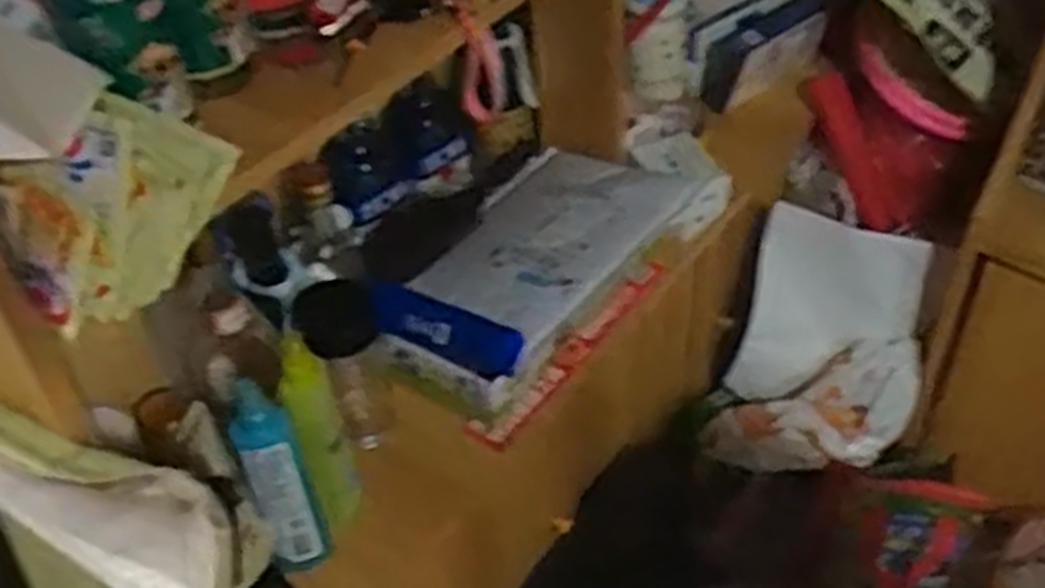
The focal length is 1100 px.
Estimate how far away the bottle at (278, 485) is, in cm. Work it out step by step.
Endpoints: (242, 377), (310, 567)
True span ≈ 15.1 cm
Span in pixels = sqrt((310 - 242)^2 + (567 - 377)^2) = 202 px
Depth = focal length * true span / span in pixels = 1100 * 15.1 / 202 = 82.2 cm
